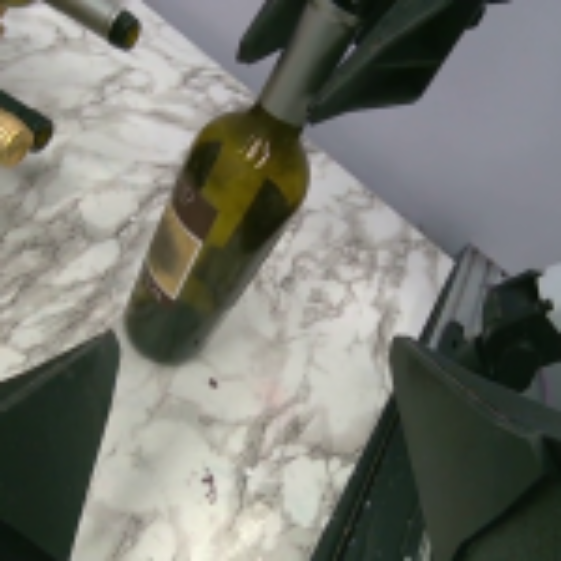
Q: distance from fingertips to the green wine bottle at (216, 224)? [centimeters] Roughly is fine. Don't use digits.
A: thirteen centimetres
